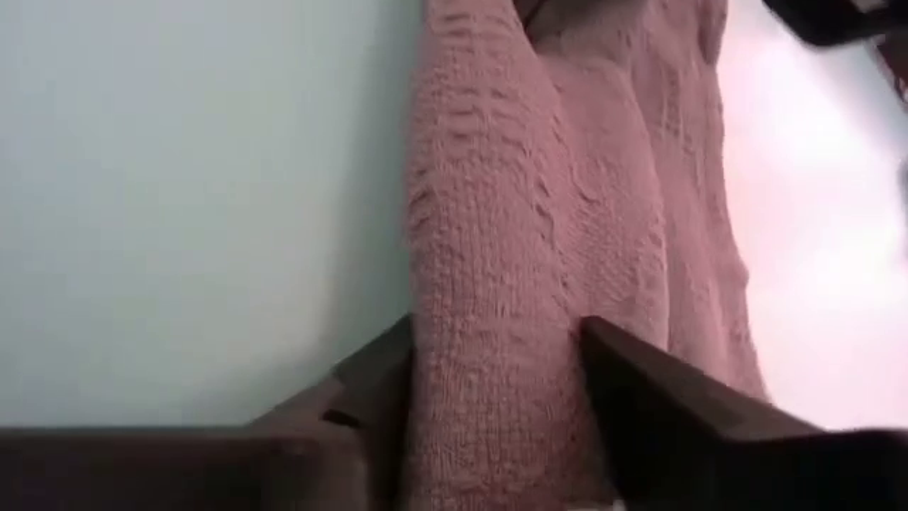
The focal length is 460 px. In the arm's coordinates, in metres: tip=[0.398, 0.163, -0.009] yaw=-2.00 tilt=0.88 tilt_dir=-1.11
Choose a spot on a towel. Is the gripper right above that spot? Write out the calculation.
Towel: at (569, 227)
Going straight down, the gripper lands at: (502, 335)
Offset right in the image ≈ 0.006 m
Offset up in the image ≈ 0.024 m
Image right, in the arm's axes = (cos(yaw), sin(yaw)) = (cos(-2.00), sin(-2.00)) = (-0.416, -0.909)
Image up, in the arm's axes = (-sin(yaw), cos(yaw)) = (0.909, -0.416)
Move = offset right · image right + offset up · image up = 0.006 · (-0.416, -0.909) + 0.024 · (0.909, -0.416) = (0.019, -0.015) m
Goal = tip + move = (0.398, 0.163) + (0.019, -0.015) = (0.417, 0.148) m
Length of the move = √(0.019² + (-0.015)²) = 0.024 m
Lined up (within 0.02 m)? 0.024 ≥ 0.02, so no
